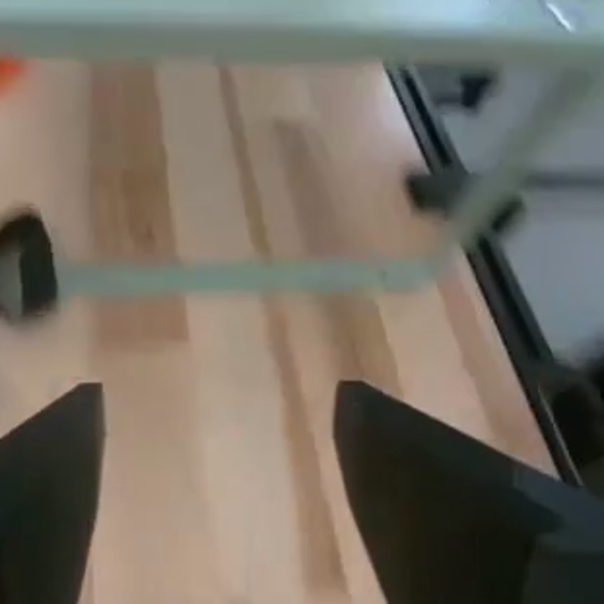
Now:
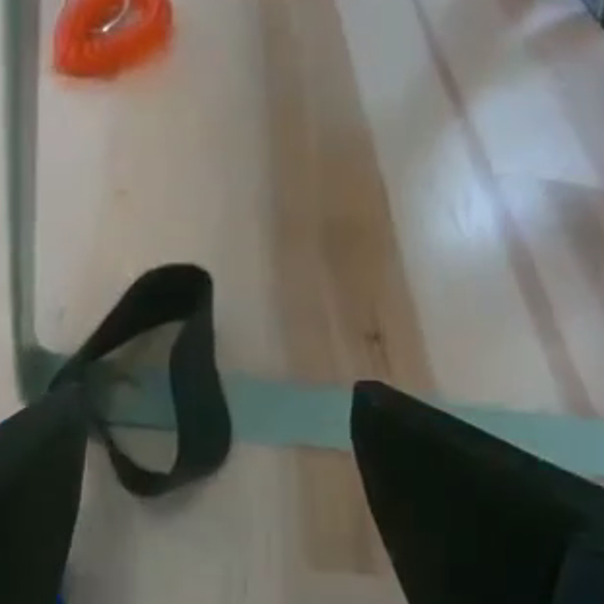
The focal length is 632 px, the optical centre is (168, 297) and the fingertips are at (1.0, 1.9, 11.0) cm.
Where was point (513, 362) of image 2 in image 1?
[228, 233]
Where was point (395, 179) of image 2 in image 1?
[171, 136]
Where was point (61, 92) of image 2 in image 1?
out of view
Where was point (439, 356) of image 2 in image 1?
[184, 237]
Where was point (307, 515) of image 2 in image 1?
[101, 326]
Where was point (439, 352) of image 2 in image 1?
[184, 235]
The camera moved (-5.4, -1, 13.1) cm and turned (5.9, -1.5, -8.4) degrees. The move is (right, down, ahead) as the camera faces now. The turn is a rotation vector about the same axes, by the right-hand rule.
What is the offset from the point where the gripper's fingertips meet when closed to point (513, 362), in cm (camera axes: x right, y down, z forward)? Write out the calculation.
Same point in image 1: (228, 233)
Lens distortion: small
Without the rotation = (228, 233) rotated by (-5.9, 1.5, 8.4) degrees = (248, 309)
Shift in x = 248 − 513 = -265 px
Pixels from centre = 248 − 168 = 80 px
Depth = (focal length × move right − pixels from centre × move ahead) ÷ shift = (632 × (-5.4) − 80 × 13.1) ÷ (-265) = (-3412.8 − 1048) ÷ (-265) = -4460.8 ÷ (-265) = 16.8 cm
Right of the camera = (x − centre x) × depth ÷ focal length = (513 − 168) × 16.8 ÷ 632 = 9.2 cm
Down from the camera = (y − centre y) × depth ÷ focal length = (362 − 297) × 16.8 ÷ 632 = 1.7 cm
Offset = (right, down, depth) − fingertips = (9.2, 1.7, 16.8) − (1.0, 1.9, 11.0) = (8.2, -0.2, 5.8) cm
Between the fingers? no
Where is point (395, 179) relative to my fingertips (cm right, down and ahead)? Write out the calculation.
Same point in image 1: (171, 136)
Lens distortion: small
Without the rotation = (171, 136) rotated by (-5.9, 1.5, 8.4) degrees = (206, 207)
Shift in x = 206 − 395 = -189 px
Pixels from centre = 206 − 168 = 38 px
Depth = (focal length × move right − pixels from centre × move ahead) ÷ shift = (632 × (-5.4) − 38 × 13.1) ÷ (-189) = (-3412.8 − 497.8) ÷ (-189) = -3910.6 ÷ (-189) = 20.7 cm
Right of the camera = (x − centre x) × depth ÷ focal length = (395 − 168) × 20.7 ÷ 632 = 7.4 cm
Down from the camera = (y − centre y) × depth ÷ focal length = (179 − 297) × 20.7 ÷ 632 = -3.9 cm
Offset = (right, down, depth) − fingertips = (7.4, -3.9, 20.7) − (1.0, 1.9, 11.0) = (6.4, -5.8, 9.7) cm
Between the fingers? no
